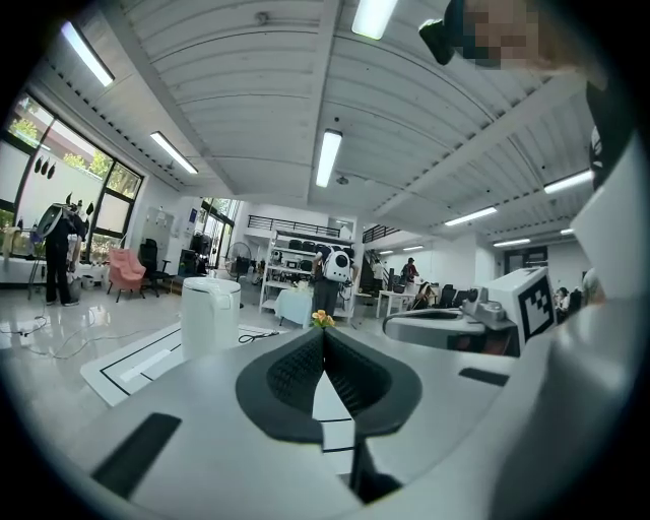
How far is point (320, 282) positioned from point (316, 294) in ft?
0.566

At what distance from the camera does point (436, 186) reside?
2271mm

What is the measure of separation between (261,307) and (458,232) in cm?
570.8

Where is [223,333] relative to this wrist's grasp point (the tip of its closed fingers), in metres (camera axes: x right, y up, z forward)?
(-0.209, -0.106, 0.149)

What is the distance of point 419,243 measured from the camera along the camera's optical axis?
4.682 meters

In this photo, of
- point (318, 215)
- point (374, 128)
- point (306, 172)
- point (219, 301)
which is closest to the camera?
point (219, 301)

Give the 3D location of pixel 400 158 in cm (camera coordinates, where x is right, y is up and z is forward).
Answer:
(115.2, 143.3, 191.8)

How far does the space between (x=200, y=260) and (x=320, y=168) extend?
4983 millimetres

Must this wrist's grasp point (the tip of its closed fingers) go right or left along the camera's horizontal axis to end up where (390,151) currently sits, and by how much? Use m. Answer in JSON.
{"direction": "right", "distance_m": 0.947}

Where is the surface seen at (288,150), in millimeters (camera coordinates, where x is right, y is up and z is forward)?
(-537, 1644, 2112)

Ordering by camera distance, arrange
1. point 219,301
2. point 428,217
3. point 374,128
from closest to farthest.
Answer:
point 219,301, point 374,128, point 428,217

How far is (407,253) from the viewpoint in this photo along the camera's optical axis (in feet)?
16.855

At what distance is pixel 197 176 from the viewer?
9.374 feet

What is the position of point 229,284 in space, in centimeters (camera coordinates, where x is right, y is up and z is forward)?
(-21.4, -6.8, 31.3)

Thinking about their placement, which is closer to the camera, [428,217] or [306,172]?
[306,172]

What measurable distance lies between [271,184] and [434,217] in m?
4.147

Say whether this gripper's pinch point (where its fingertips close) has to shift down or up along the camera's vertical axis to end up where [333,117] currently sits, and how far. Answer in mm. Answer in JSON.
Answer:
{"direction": "up", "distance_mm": 1676}

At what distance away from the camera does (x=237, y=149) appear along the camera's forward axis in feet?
6.824

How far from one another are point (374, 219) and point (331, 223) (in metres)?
2.016

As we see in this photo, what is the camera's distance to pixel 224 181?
2863 mm

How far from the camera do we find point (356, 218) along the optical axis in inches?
153.48

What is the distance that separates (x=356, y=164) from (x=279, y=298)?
258.0 cm

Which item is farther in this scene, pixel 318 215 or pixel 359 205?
pixel 318 215

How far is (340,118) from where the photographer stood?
4.724 ft

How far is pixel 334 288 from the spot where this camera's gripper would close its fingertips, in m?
2.041

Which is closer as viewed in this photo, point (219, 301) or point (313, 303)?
point (219, 301)

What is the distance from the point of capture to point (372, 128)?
1.506m
